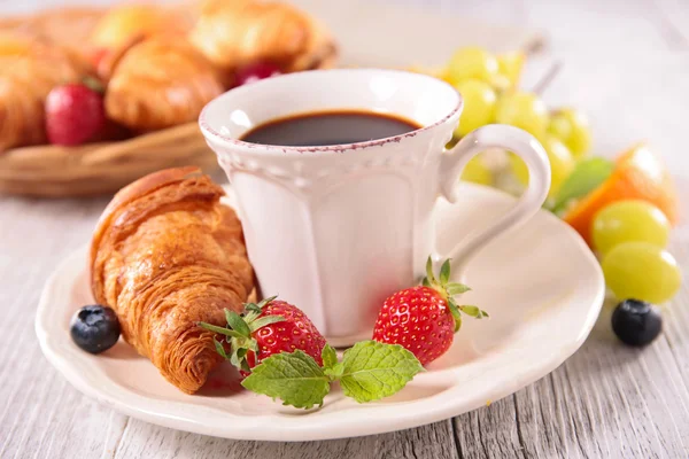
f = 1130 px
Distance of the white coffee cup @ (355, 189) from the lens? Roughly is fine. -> about 36 cm
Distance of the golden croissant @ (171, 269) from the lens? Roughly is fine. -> about 38 cm
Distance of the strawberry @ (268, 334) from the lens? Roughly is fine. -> about 35 cm
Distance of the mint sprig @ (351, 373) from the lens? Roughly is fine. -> about 34 cm
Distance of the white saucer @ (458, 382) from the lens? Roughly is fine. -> about 35 cm
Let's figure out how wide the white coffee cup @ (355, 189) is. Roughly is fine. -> about 9 cm
